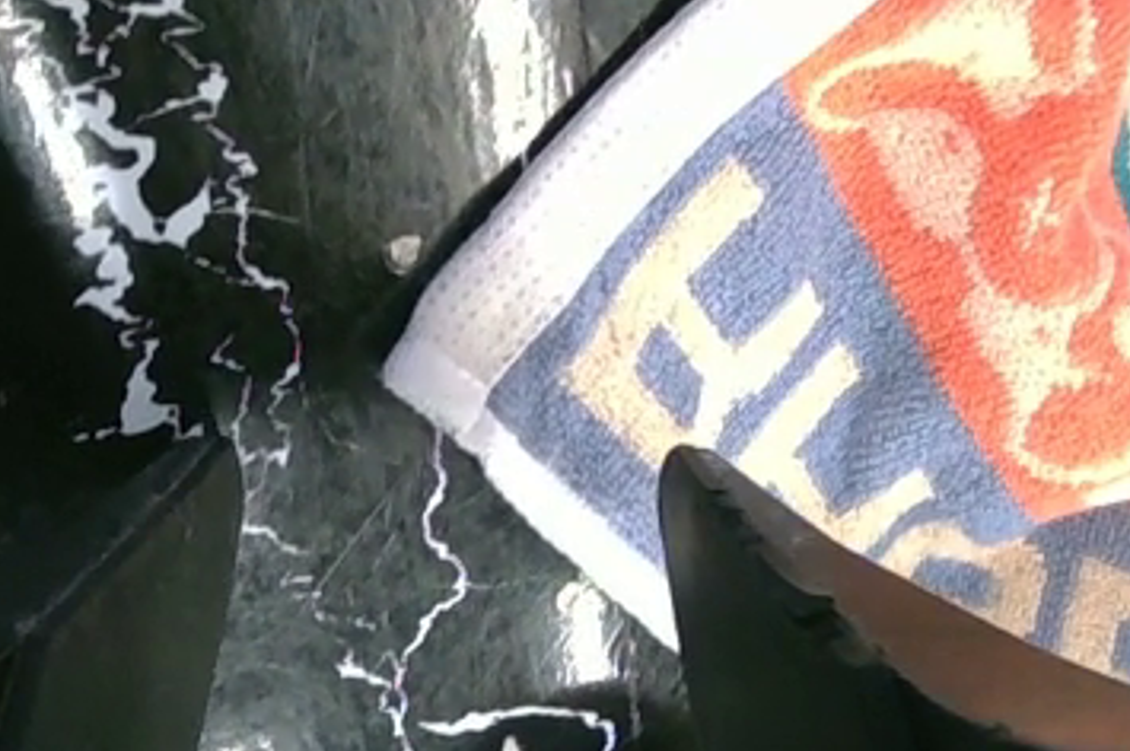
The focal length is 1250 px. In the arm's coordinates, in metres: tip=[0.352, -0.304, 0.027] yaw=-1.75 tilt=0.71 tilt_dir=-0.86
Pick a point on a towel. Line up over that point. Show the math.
Towel: pixel (1029, 214)
Going straight down, the gripper lands at: (382, 434)
Gap right in the picture ≈ 0.090 m
Gap up in the picture ≈ 0.025 m
Picture right, in the arm's axes = (cos(yaw), sin(yaw)) = (cos(-1.75), sin(-1.75)) = (-0.178, -0.984)
Picture up, in the arm's axes = (-sin(yaw), cos(yaw)) = (0.984, -0.178)
Move = gap right · picture right + gap up · picture up = 0.090 · (-0.178, -0.984) + 0.025 · (0.984, -0.178) = (0.009, -0.093) m
Target = tip + move = (0.352, -0.304) + (0.009, -0.093) = (0.361, -0.397) m
Length of the move = √(0.009² + (-0.093)²) = 0.093 m
Already lined up (within 0.02 m)? 0.093 ≥ 0.02, so no
